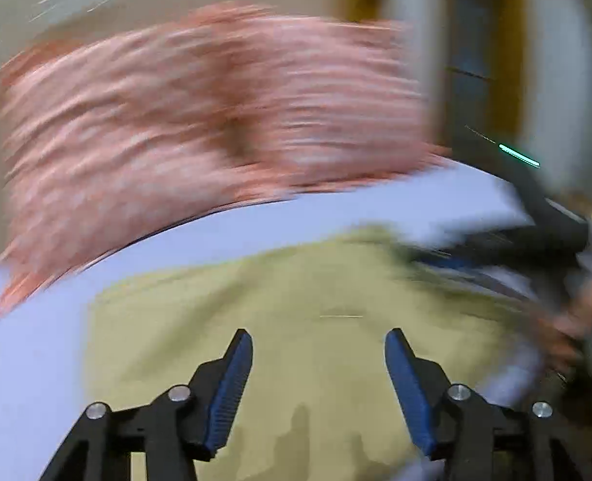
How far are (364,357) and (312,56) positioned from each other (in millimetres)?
516

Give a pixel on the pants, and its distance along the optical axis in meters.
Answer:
(272,315), 0.264 meters

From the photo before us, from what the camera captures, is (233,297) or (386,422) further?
(233,297)

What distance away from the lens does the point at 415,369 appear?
86 millimetres

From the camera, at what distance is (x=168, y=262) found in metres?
0.364

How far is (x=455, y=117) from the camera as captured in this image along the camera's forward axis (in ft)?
4.451

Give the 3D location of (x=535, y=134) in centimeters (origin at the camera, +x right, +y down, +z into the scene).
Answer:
(146.6, -70.7, 132.5)

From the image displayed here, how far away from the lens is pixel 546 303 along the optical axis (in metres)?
0.168

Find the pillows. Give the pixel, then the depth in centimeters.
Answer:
(204, 116), 50.4 centimeters

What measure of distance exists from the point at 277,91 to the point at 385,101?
219 millimetres

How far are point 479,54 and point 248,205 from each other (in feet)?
5.563

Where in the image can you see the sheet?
(29, 359)

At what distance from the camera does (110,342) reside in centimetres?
23.3

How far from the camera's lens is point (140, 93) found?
410 millimetres

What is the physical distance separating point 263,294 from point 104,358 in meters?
0.172

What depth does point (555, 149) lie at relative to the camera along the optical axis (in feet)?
4.179

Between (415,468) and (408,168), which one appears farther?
(408,168)

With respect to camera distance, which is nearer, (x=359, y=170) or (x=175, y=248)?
(x=175, y=248)

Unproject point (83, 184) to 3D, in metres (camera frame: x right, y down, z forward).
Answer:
(-0.322, -0.091, 0.362)

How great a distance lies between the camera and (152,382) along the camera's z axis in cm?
20.2
